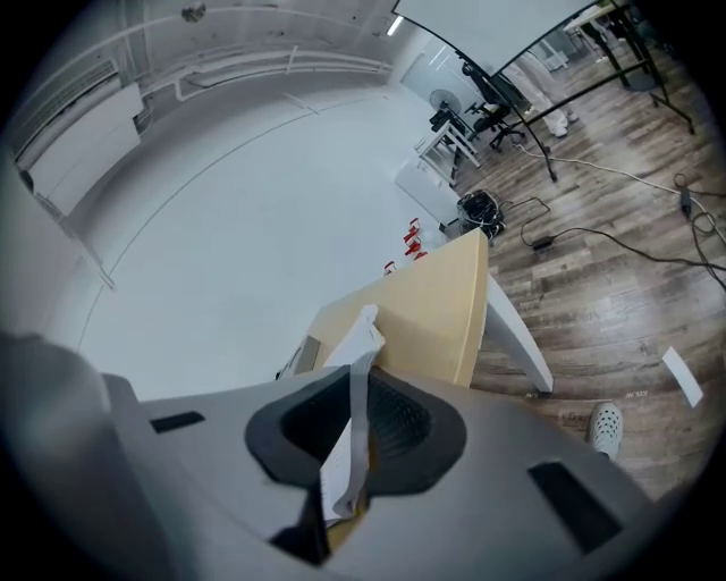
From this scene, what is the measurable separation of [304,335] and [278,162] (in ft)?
4.67

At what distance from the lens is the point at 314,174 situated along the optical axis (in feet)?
4.36

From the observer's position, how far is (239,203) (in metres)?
0.99

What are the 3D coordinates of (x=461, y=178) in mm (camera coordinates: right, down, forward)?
(1577, -1718, 2295)

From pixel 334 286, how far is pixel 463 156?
3.87 m

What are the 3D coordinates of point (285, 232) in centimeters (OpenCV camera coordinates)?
(-54.3, -36.7, 110.2)

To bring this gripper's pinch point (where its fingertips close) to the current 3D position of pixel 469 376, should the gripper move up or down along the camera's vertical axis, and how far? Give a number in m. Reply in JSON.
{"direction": "down", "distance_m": 0.026}

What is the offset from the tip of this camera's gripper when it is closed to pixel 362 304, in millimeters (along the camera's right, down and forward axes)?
(4, -2, 329)

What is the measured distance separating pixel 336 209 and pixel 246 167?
2.750ft

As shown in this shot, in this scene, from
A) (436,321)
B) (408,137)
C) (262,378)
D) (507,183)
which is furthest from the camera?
(408,137)

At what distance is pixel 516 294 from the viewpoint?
0.76 metres

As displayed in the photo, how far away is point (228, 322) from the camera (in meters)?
0.82

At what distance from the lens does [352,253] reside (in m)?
1.29

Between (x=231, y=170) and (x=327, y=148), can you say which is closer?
(x=231, y=170)

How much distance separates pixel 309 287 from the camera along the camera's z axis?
3.572ft

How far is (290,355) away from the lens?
939 millimetres

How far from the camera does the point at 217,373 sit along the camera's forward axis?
725 mm

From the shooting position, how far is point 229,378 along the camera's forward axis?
2.463 feet

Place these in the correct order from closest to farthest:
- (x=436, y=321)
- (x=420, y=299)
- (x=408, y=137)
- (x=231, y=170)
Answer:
1. (x=436, y=321)
2. (x=420, y=299)
3. (x=231, y=170)
4. (x=408, y=137)

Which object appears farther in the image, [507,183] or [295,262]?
[507,183]

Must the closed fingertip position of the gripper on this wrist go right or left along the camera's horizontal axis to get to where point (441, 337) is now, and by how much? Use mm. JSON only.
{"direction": "right", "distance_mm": 86}

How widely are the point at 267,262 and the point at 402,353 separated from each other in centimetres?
106.7

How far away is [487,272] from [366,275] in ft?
3.73

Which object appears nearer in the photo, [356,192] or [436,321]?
[436,321]

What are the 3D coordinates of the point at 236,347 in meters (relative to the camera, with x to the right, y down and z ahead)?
(-0.723, 0.359, 0.813)

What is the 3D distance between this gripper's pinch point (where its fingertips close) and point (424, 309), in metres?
0.14

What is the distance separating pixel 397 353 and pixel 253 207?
133.3 cm
